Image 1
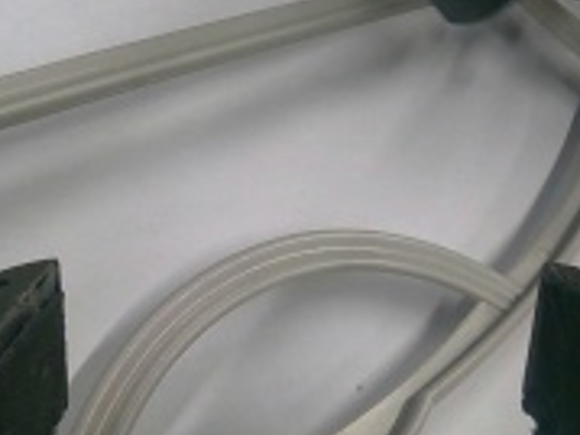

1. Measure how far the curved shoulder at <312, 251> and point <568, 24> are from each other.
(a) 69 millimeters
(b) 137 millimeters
b
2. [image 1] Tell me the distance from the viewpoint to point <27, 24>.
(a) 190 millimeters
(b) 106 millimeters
a
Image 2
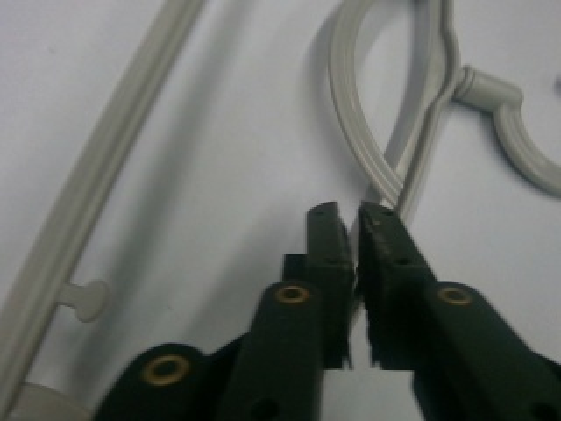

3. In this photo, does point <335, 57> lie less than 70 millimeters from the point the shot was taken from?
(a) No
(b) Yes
a
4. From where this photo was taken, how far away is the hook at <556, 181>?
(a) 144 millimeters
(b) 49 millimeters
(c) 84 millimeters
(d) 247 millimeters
a
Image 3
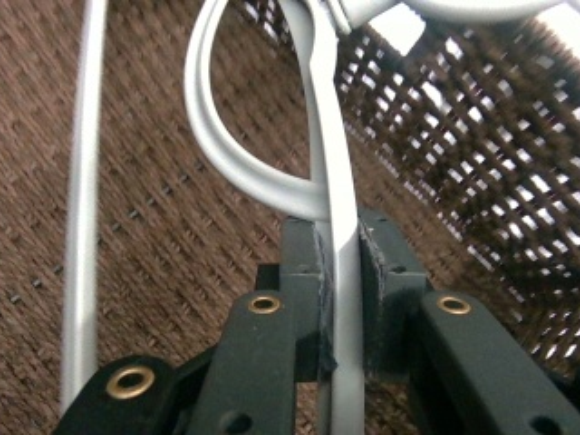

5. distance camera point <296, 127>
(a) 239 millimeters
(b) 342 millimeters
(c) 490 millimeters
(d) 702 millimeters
a
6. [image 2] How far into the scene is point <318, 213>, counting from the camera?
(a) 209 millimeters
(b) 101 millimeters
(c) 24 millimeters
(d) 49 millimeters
b
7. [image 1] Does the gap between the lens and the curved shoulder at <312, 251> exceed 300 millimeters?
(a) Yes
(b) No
b
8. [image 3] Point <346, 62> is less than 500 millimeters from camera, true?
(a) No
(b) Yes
b
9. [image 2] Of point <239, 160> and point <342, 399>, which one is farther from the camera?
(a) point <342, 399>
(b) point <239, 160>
b
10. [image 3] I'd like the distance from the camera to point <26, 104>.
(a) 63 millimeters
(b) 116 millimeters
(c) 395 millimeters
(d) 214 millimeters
d
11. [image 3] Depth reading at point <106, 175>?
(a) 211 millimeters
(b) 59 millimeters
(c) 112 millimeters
a
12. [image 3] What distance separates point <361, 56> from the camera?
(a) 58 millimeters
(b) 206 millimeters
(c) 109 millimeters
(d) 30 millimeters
b
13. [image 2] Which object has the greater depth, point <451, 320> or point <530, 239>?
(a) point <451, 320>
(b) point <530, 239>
b
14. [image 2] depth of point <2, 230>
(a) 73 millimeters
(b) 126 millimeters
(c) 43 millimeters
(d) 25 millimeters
b
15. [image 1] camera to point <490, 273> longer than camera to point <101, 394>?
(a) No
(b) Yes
b
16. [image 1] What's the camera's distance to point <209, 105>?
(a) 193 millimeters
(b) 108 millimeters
a
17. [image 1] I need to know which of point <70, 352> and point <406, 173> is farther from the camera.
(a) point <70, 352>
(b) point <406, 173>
b
